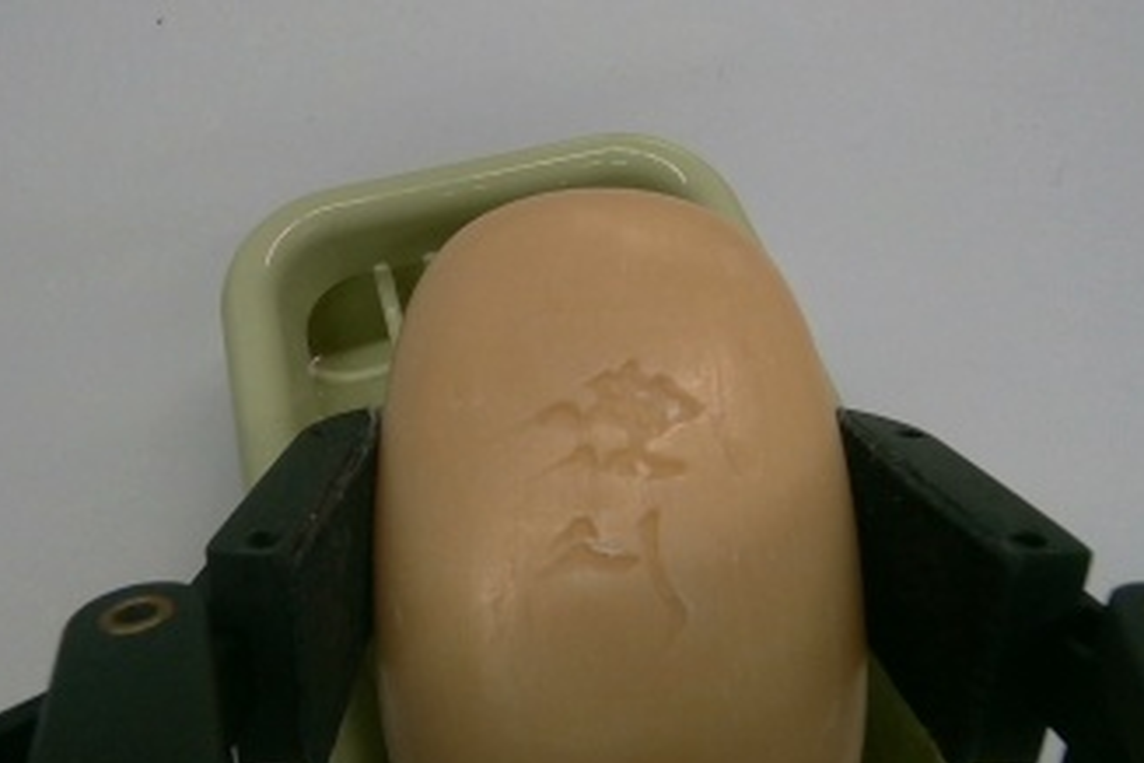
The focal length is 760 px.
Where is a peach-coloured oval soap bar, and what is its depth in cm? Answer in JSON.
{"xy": [617, 593], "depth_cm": 7.3}
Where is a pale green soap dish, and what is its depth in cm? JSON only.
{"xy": [330, 260], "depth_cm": 12.5}
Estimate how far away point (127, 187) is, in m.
0.16
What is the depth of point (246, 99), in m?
0.17
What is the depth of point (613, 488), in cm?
7.6
